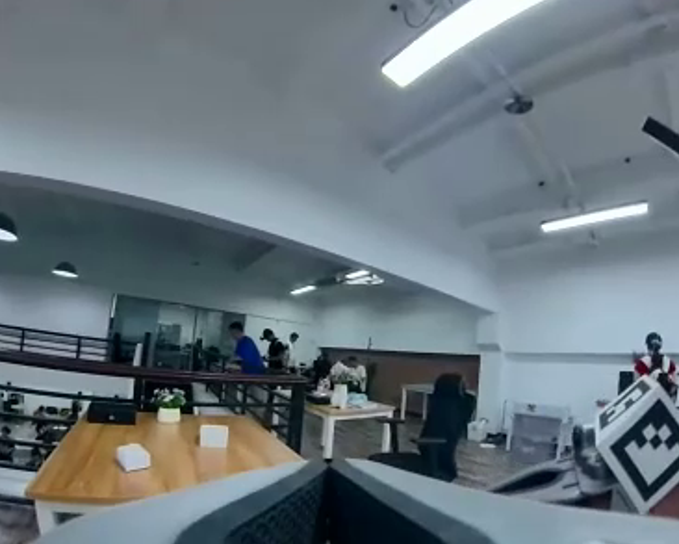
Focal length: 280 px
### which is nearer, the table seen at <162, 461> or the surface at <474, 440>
the table seen at <162, 461>

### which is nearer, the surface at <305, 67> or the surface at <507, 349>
the surface at <305, 67>

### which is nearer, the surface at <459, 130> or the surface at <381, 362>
the surface at <459, 130>

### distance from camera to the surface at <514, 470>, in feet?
8.4 ft

